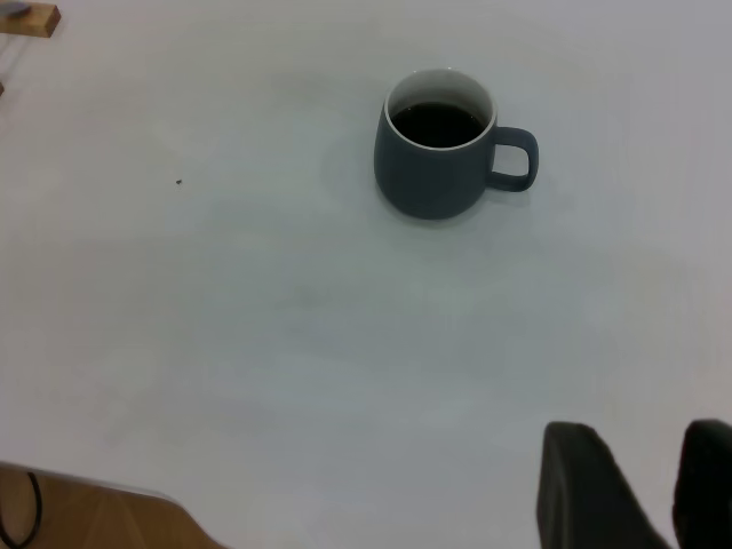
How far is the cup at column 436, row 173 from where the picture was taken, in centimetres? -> 51 centimetres.
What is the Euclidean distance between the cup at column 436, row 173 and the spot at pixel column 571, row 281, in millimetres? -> 139 millimetres.
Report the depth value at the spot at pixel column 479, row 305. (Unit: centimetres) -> 53 centimetres.
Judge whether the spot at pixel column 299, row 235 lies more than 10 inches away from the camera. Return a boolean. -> True
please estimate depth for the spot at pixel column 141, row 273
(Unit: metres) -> 0.54 metres.
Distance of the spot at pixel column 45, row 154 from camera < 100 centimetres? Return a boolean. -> True
